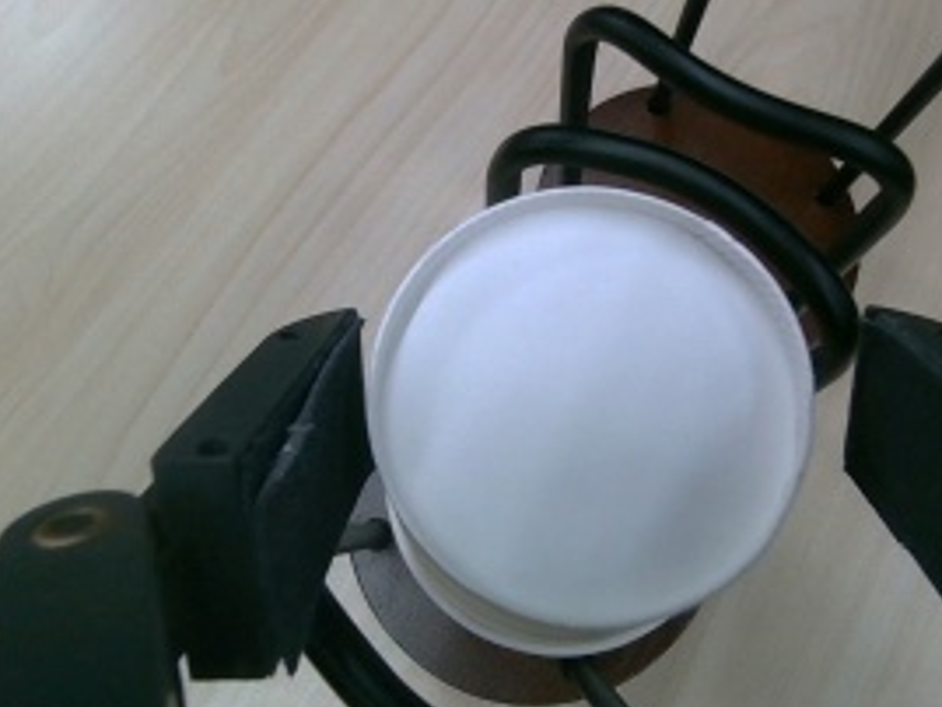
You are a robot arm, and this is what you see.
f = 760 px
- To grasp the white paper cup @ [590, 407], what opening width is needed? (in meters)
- The white paper cup @ [590, 407] is approximately 0.047 meters in width.
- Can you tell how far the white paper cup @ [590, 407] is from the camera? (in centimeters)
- In camera coordinates, the white paper cup @ [590, 407] has a depth of 8.1 centimeters.
